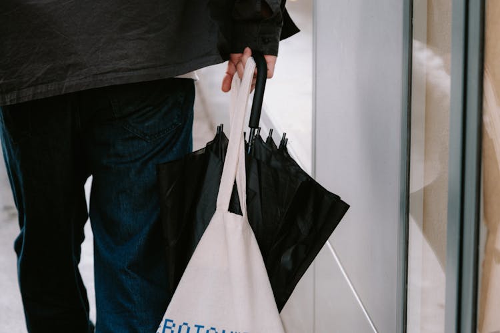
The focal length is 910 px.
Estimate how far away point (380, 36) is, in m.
1.822
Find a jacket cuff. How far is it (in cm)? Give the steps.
Location: (256, 36)
Opposite edges: (232, 36), (279, 37)
Size in pixels = √((279 − 232)² + (37 − 36)²) = 47 px
Actual size ≈ 9.4 cm
Depth = focal length × actual size ÷ size in pixels = 910 × 9.4 ÷ 47 = 182.0 cm
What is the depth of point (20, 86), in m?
1.723
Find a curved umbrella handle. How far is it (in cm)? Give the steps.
Location: (257, 96)
Opposite edges: (251, 152), (261, 52)
Size in pixels = √((261 − 251)² + (152 − 52)²) = 100 px
Actual size ≈ 19.3 cm
Depth = focal length × actual size ÷ size in pixels = 910 × 19.3 ÷ 100 = 175.6 cm
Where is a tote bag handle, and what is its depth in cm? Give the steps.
Location: (237, 143)
Opposite edges: (226, 211), (250, 58)
Size in pixels = √((250 − 226)² + (211 − 58)²) = 155 px
Actual size ≈ 29.5 cm
Depth = focal length × actual size ÷ size in pixels = 910 × 29.5 ÷ 155 = 173.2 cm
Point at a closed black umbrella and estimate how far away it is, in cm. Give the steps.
Location: (269, 204)
Opposite edges: (159, 174), (333, 230)
Size in pixels = √((333 − 159)² + (230 − 174)²) = 183 px
Actual size ≈ 35.0 cm
Depth = focal length × actual size ÷ size in pixels = 910 × 35.0 ÷ 183 = 174.0 cm
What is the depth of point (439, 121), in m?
1.553
